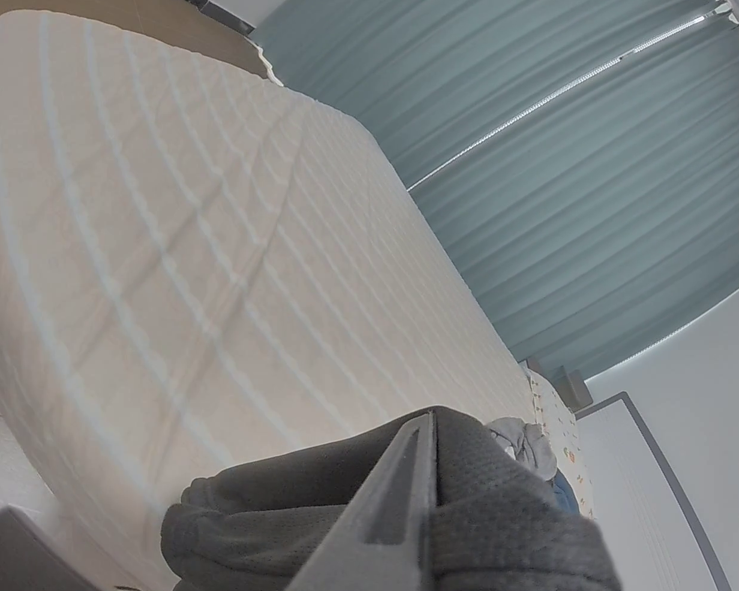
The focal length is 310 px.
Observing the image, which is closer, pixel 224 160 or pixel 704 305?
pixel 224 160

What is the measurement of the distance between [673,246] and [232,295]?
7.106ft

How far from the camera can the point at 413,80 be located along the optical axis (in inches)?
60.25

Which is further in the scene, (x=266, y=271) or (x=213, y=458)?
(x=266, y=271)

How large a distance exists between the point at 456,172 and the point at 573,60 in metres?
0.960

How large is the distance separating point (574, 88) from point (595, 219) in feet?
2.527

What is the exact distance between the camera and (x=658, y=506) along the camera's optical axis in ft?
2.512

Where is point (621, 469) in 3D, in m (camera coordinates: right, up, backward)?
(1.095, -0.853, -1.033)

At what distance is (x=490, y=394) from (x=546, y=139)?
1386mm

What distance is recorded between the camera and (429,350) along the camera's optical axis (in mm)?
763

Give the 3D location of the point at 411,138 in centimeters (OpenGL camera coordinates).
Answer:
(21.8, 90.7, -164.6)

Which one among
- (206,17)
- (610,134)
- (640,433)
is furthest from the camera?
(206,17)

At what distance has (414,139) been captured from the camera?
164.5 cm

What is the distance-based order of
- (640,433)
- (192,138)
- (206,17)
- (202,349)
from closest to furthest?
(202,349)
(192,138)
(640,433)
(206,17)

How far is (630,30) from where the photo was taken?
95.5 cm

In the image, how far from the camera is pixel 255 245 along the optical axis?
0.457 meters

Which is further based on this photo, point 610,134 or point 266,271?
point 610,134

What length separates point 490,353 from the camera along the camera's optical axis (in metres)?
1.204

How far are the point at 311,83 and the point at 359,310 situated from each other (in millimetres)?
1830

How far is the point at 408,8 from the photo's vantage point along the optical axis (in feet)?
4.545

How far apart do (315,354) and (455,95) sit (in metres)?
1.669

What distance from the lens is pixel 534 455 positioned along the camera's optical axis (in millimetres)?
690

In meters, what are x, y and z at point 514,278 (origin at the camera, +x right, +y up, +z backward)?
(0.857, 0.093, -1.706)
